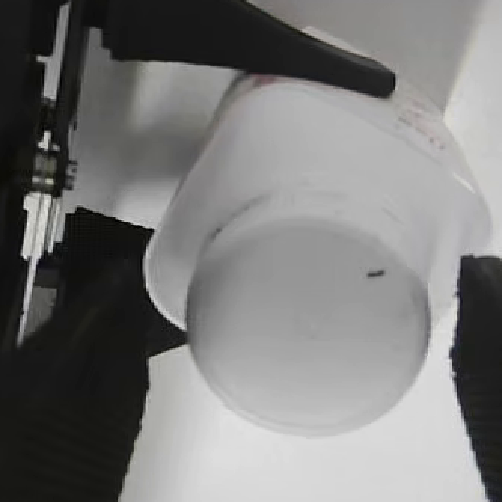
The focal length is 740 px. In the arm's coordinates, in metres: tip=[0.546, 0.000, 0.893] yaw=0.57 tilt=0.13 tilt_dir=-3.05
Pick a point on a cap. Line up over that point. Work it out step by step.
Cap: pixel (309, 327)
Spot straight below the gripper: (302, 314)
Offset right in the picture ≈ 0.003 m
Offset up in the picture ≈ 0.004 m
Picture right, in the arm's axes = (cos(yaw), sin(yaw)) = (cos(0.57), sin(0.57)) = (0.842, 0.540)
Picture up, in the arm's axes = (-sin(yaw), cos(yaw)) = (-0.540, 0.842)
Move = offset right × picture right + offset up × picture up = 0.003 × (0.842, 0.540) + 0.004 × (-0.540, 0.842) = (0.000, 0.005) m
Goal = tip + move = (0.546, 0.000) + (0.000, 0.005) = (0.546, 0.005) m
Distance to move = √(0.000² + 0.005²) = 0.005 m
Lined up to begin with (within 0.02 m)? 0.005 < 0.02, so yes
